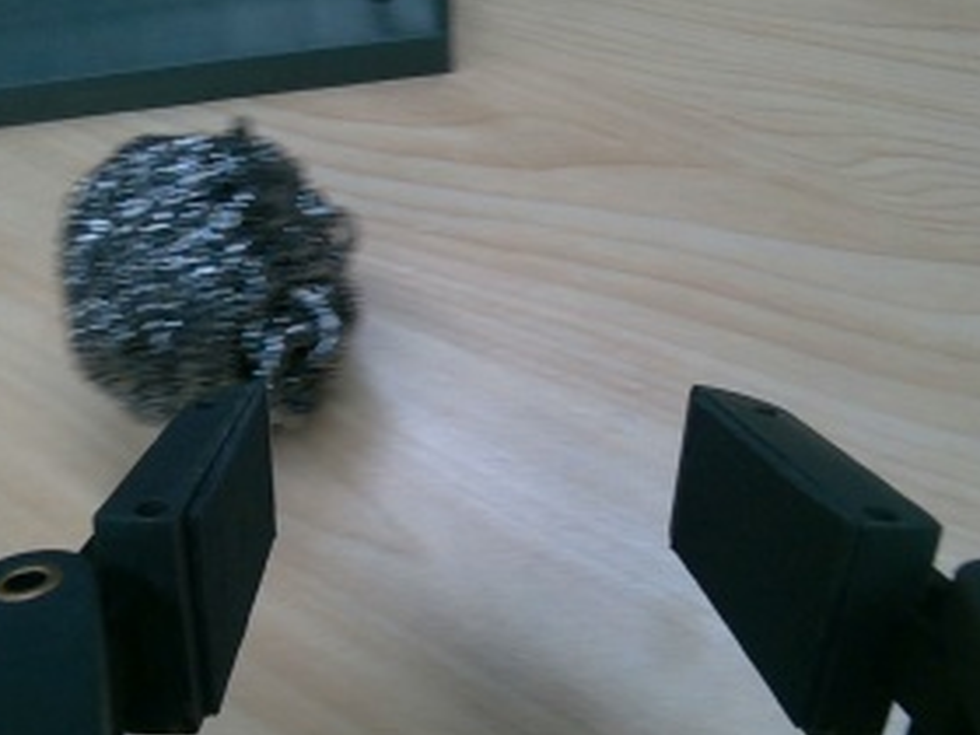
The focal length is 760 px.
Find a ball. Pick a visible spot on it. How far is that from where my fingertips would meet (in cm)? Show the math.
Where the fingertips would meet: pixel (471, 457), depth ≈ 11.2 cm
Ball: pixel (201, 288), depth ≈ 13.4 cm
Ahead = object depth − fingertip depth = 13.4 − 11.2 = 2.2 cm
Right of the fingertips ≈ -4.6 cm
Down from the fingertips ≈ -2.8 cm
Total distance = √(ahead² + right² + down²) = √(2.2² + (-4.6)² + (-2.8)²) = 5.8 cm
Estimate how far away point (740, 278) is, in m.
0.184
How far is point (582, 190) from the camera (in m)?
0.205
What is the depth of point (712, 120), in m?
0.216
